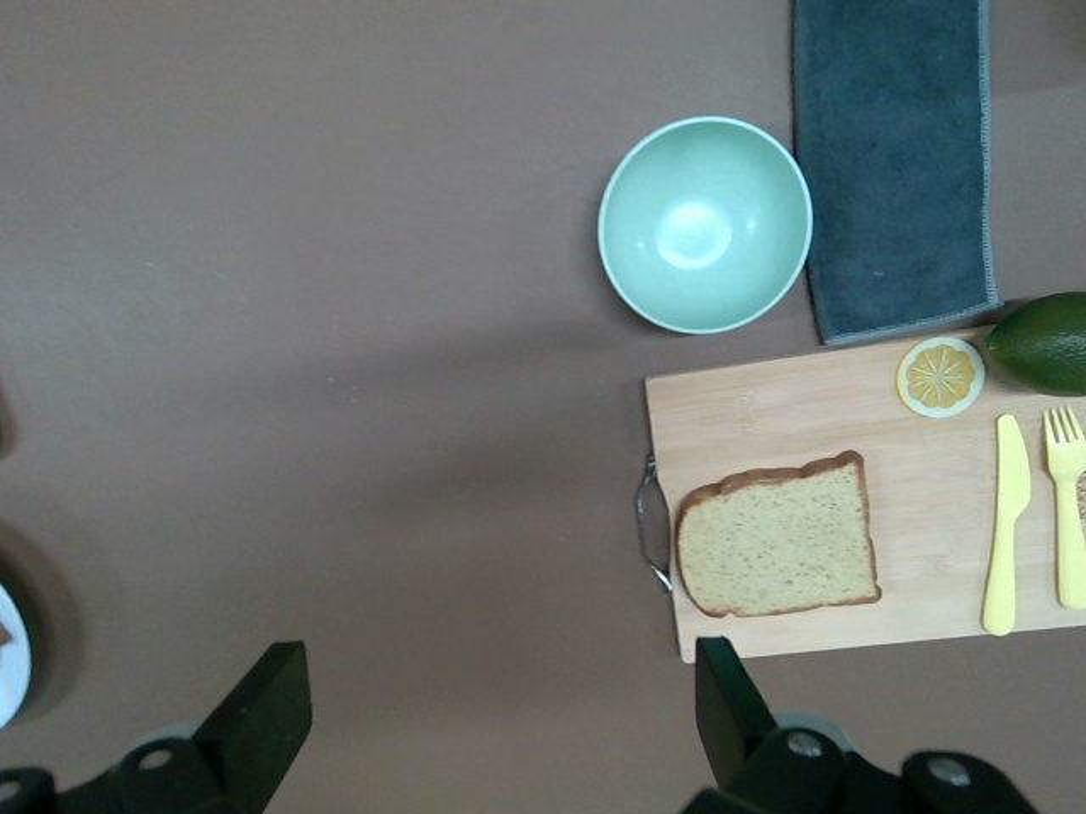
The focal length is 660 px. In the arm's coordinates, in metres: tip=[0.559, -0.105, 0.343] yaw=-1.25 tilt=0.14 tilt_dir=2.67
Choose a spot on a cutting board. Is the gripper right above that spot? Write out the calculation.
Cutting board: pixel (793, 411)
Spot straight below the gripper: (574, 391)
Gap right in the image: about 0.160 m
Gap up in the image: about -0.012 m
Image right, in the arm's axes = (cos(yaw), sin(yaw)) = (cos(-1.25), sin(-1.25)) = (0.315, -0.949)
Image up, in the arm's axes = (-sin(yaw), cos(yaw)) = (0.949, 0.315)
Move = gap right * image right + gap up * image up = 0.160 * (0.315, -0.949) + (-0.012) * (0.949, 0.315) = (0.039, -0.156) m
Target = tip + move = (0.559, -0.105) + (0.039, -0.156) = (0.598, -0.261) m
Length of the move = sqrt(0.039^2 + (-0.156)^2) = 0.161 m
Lined up (within 0.02 m)? 0.161 >= 0.02, so no
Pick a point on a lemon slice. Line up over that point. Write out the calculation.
Lemon slice: pixel (940, 372)
Spot straight below the gripper: (574, 391)
Gap right in the image: about 0.259 m
Gap up in the image: about 0.018 m
Image right, in the arm's axes = (cos(yaw), sin(yaw)) = (cos(-1.25), sin(-1.25)) = (0.315, -0.949)
Image up, in the arm's axes = (-sin(yaw), cos(yaw)) = (0.949, 0.315)
Move = gap right * image right + gap up * image up = 0.259 * (0.315, -0.949) + 0.018 * (0.949, 0.315) = (0.099, -0.240) m
Target = tip + move = (0.559, -0.105) + (0.099, -0.240) = (0.658, -0.345) m
Length of the move = sqrt(0.099^2 + (-0.240)^2) = 0.260 m
Lined up before the move (within 0.02 m)? 0.260 >= 0.02, so no
